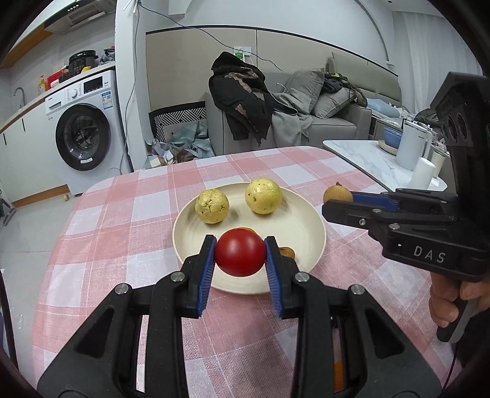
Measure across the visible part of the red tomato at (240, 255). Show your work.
Actual size: about 3.2 cm
Edges: (240, 227), (240, 277)
Size in pixels = 277 - 227 = 50 px
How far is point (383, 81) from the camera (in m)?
2.208
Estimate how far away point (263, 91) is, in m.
1.379
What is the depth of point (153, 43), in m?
1.330
